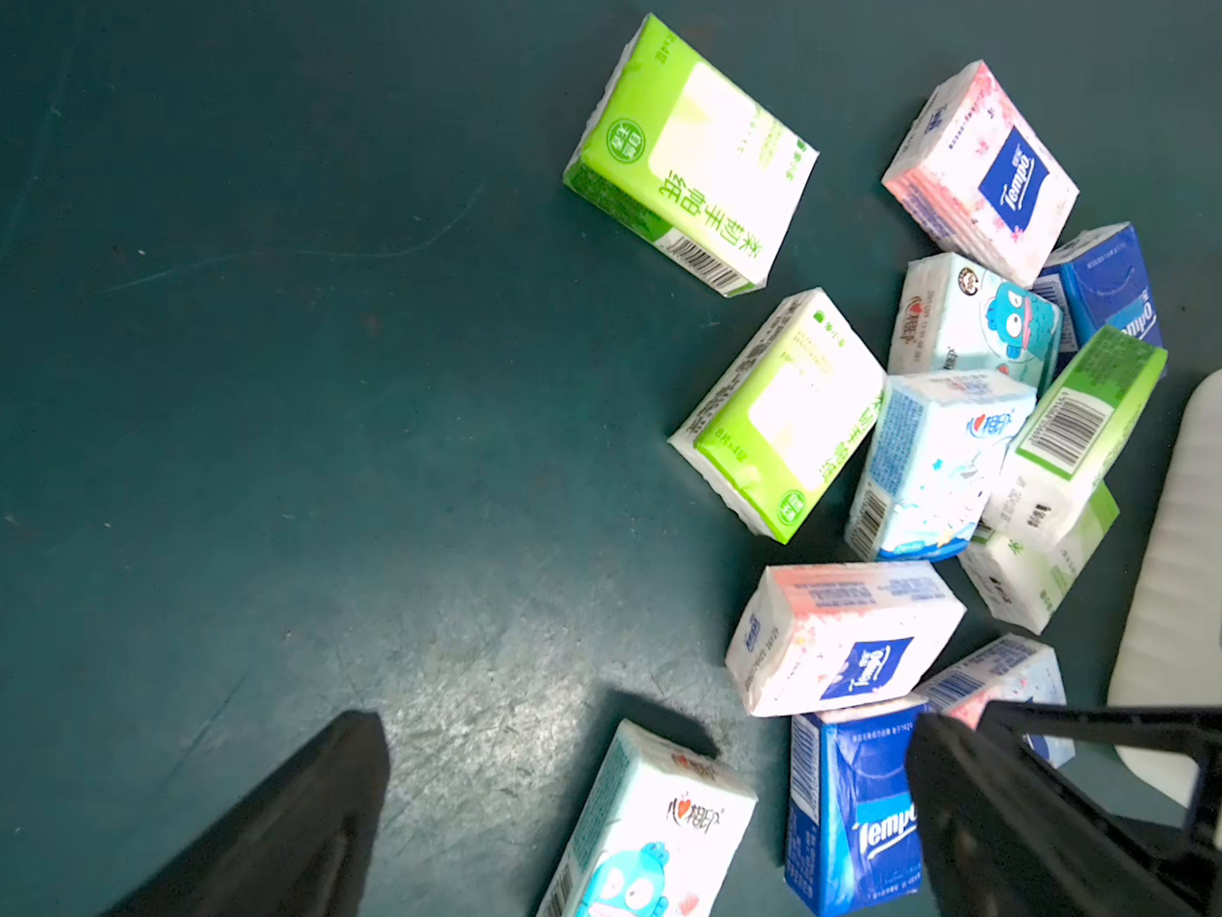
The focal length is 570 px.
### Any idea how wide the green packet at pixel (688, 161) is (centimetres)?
7 centimetres.

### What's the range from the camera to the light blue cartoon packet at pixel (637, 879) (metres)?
0.19 metres.

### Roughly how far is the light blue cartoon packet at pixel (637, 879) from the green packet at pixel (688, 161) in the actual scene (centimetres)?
22 centimetres.

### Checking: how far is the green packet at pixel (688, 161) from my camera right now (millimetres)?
183 millimetres.

